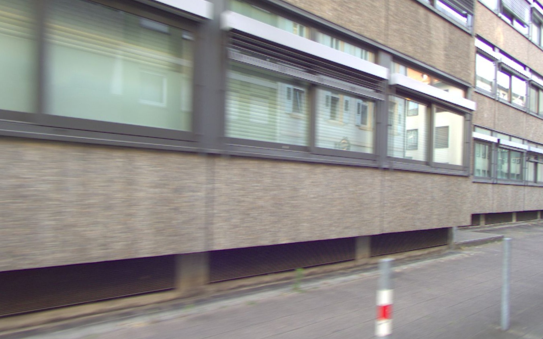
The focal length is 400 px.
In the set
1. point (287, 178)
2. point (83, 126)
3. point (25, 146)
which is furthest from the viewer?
point (287, 178)

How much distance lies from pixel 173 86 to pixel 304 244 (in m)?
3.02

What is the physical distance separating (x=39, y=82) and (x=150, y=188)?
4.37 ft

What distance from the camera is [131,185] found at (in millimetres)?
3971

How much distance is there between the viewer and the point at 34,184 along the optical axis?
3.43m

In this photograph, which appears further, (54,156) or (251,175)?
(251,175)

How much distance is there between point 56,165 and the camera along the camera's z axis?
11.6 feet

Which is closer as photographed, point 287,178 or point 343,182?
point 287,178

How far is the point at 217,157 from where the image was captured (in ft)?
15.2

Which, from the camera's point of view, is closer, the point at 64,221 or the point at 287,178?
the point at 64,221

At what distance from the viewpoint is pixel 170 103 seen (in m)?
4.49

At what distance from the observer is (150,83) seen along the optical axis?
14.2 ft

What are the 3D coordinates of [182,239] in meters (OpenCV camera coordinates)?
(-0.97, 0.73, 4.30)

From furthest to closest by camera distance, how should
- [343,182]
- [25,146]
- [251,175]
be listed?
1. [343,182]
2. [251,175]
3. [25,146]

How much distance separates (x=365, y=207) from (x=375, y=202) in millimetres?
286

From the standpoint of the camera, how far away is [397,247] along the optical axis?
772cm

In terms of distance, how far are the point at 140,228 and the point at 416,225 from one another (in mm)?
5324

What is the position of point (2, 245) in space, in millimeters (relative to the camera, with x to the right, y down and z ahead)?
(-2213, 601, 3254)

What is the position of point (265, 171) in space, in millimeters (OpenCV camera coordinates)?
(-75, 26, 5100)

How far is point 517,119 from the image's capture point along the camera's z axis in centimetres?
1632

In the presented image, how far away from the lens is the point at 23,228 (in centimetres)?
336

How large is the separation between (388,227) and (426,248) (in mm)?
2137

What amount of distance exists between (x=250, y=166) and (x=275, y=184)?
18.9 inches
